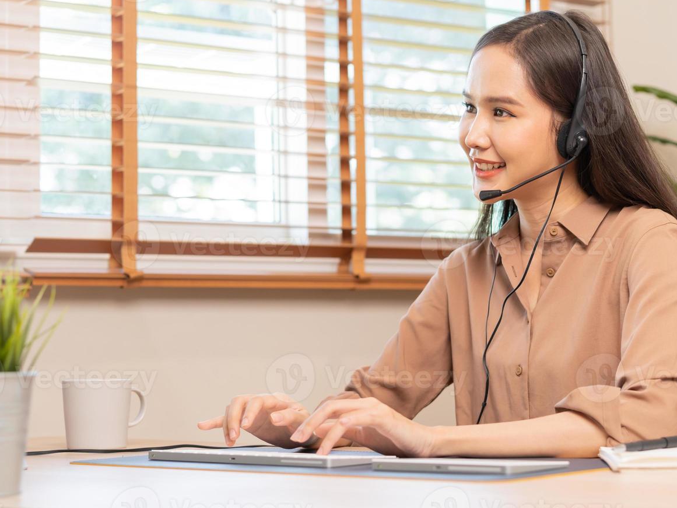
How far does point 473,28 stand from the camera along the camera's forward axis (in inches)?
104

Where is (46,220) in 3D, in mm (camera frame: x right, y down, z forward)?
(-676, -77, 2020)

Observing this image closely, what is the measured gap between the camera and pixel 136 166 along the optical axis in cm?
207

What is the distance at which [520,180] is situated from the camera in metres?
1.49

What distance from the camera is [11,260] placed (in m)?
1.96

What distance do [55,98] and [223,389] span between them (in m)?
0.81

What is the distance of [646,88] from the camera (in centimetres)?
264

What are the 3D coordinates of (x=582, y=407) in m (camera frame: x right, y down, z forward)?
(0.30, 0.19, 1.08)

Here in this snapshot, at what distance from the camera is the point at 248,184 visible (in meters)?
2.28

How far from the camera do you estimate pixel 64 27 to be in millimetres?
2078

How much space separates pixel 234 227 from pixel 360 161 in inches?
15.3

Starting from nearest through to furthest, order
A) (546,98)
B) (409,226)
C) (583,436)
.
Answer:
(583,436)
(546,98)
(409,226)

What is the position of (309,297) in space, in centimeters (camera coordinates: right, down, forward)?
(-8, 12, 230)

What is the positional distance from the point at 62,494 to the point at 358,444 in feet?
1.95

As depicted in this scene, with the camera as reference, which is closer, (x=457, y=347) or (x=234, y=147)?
(x=457, y=347)

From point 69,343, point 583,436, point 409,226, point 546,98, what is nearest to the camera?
point 583,436

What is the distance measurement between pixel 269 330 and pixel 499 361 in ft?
2.91

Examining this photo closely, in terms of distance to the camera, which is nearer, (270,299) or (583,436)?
(583,436)

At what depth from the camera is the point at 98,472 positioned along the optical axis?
2.97 feet

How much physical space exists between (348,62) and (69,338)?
3.39 feet

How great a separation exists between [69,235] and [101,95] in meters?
0.36

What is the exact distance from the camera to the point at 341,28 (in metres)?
2.40

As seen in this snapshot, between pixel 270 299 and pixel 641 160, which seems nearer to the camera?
pixel 641 160
